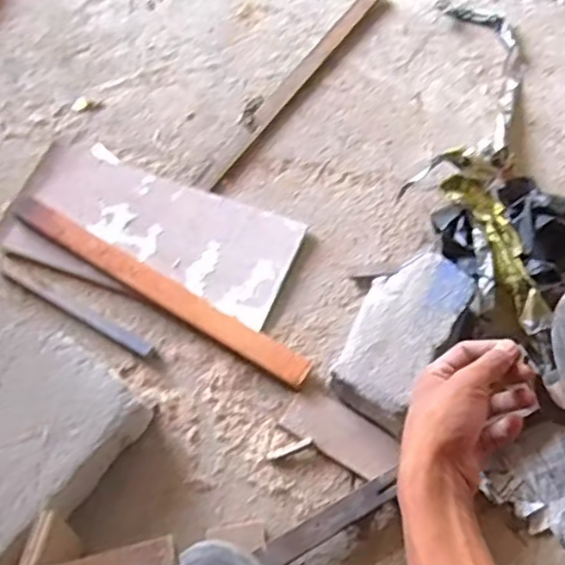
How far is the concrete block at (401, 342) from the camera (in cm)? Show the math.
Opposite edges: (439, 252), (355, 411)
Real size: about 22.2 cm
Apparent size = sqrt((439 - 355)^2 + (411 - 252)^2) = 180 px
Focal length: about 650 px
Depth = focal length * real size / apparent size = 650 * 22.2 / 180 = 80.2 cm
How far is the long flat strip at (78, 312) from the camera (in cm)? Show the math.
Opposite edges: (1, 269), (155, 355)
Real size: about 23.2 cm
Apparent size = sqrt((155 - 1)^2 + (355 - 269)^2) = 176 px
Depth = focal length * real size / apparent size = 650 * 23.2 / 176 = 85.7 cm
